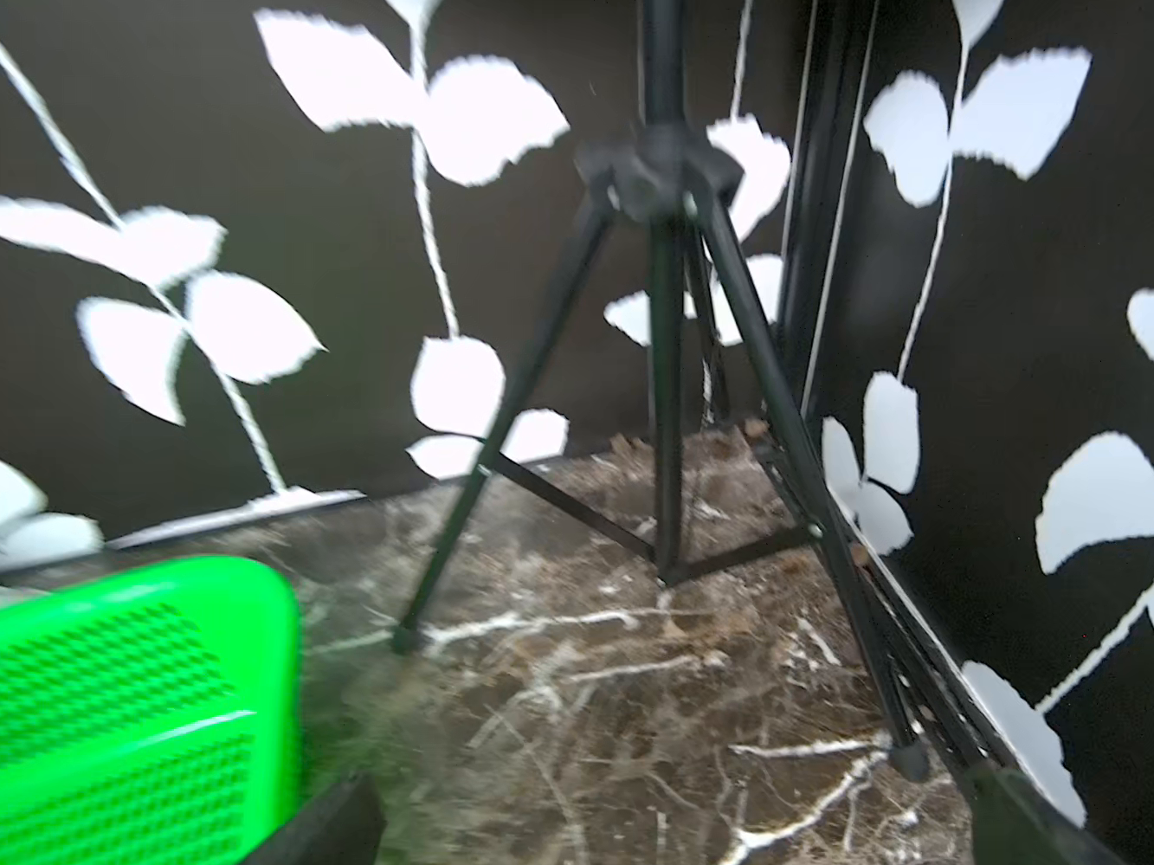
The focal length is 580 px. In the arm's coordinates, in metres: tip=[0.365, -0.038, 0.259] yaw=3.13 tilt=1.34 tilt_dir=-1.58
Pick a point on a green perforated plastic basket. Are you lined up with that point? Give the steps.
Green perforated plastic basket: pixel (69, 736)
Spot straight below the gripper: below the image
Offset right in the image: about -0.345 m
Offset up in the image: about 0.119 m
Image right, in the arm's axes = (cos(yaw), sin(yaw)) = (cos(3.13), sin(3.13)) = (-1.000, 0.012)
Image up, in the arm's axes = (-sin(yaw), cos(yaw)) = (-0.012, -1.000)
Move = offset right * image right + offset up * image up = -0.345 * (-1.000, 0.012) + 0.119 * (-0.012, -1.000) = (0.344, -0.123) m
Target = tip + move = (0.365, -0.038) + (0.344, -0.123) = (0.709, -0.161) m
Length of the move = sqrt(0.344^2 + (-0.123)^2) = 0.365 m
Lined up (within 0.02 m)? 0.365 >= 0.02, so no
